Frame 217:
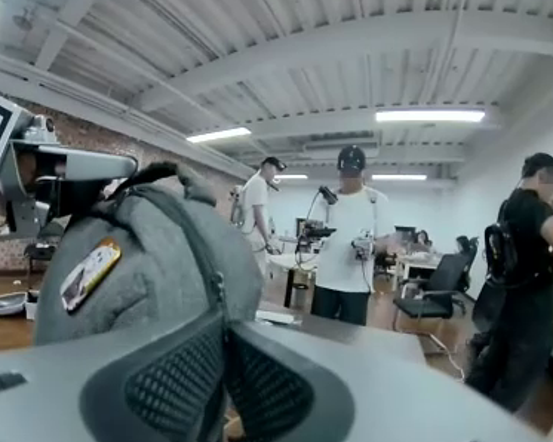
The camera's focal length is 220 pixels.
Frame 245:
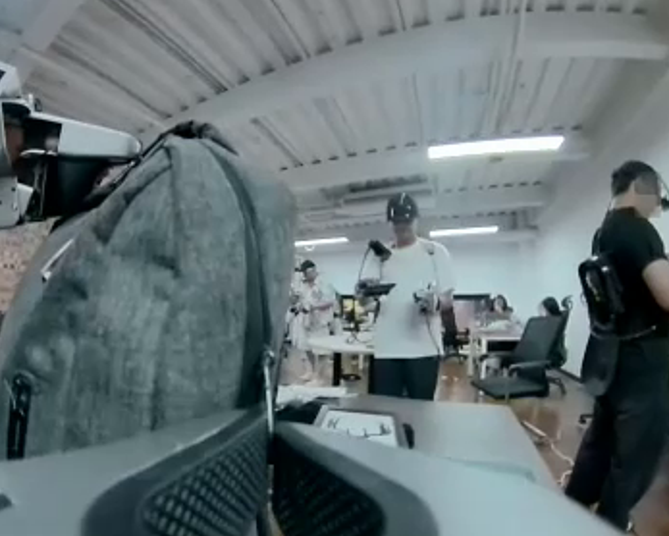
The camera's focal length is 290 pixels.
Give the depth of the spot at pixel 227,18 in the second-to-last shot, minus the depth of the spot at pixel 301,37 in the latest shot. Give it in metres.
-0.27 m.
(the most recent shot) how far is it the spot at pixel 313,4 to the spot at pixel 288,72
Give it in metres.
0.62 m.
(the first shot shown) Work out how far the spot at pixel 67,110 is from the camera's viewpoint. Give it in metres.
2.11 m.
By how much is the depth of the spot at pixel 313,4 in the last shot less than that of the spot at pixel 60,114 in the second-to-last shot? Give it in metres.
0.51 m.
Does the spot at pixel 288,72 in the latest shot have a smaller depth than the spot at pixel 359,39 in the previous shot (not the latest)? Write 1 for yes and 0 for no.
0
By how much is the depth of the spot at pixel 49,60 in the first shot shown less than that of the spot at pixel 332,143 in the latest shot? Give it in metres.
2.17 m.
